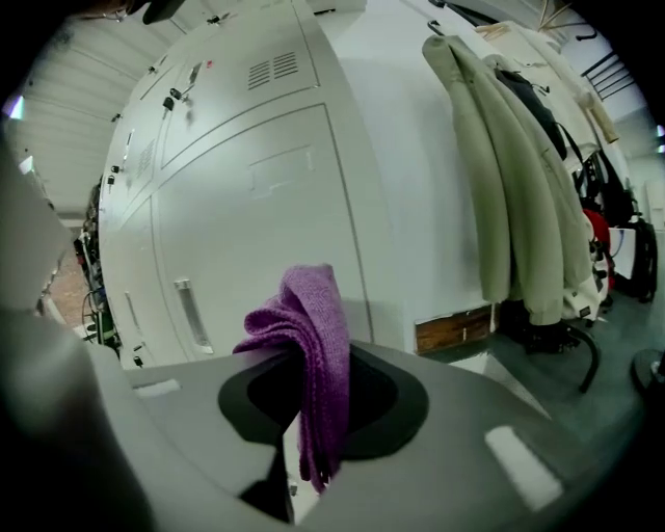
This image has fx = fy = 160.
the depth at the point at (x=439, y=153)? The depth is 0.466 metres.
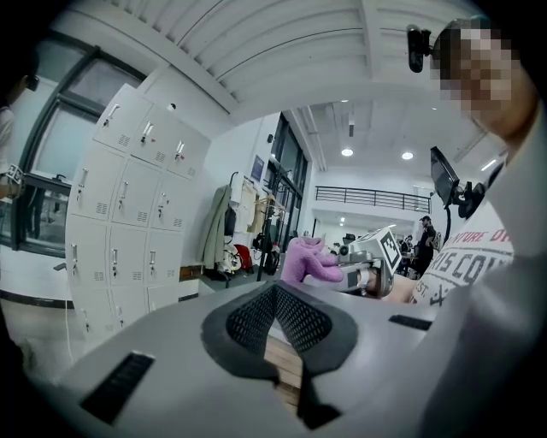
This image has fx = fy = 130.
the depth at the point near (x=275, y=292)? The depth is 0.096 metres.
